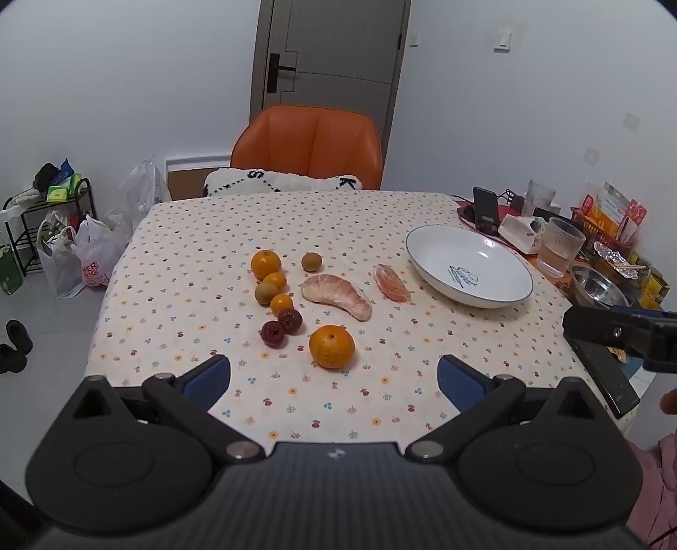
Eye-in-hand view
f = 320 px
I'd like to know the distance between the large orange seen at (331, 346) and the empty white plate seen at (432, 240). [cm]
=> about 29.4 centimetres
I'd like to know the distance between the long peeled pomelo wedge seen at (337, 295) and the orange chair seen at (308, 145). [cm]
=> about 73.9 centimetres
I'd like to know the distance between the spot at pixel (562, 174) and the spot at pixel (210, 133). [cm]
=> about 171.3 centimetres
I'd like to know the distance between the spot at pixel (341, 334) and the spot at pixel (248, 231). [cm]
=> about 28.5 centimetres
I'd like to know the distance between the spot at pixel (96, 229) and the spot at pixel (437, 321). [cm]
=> about 151.7 centimetres
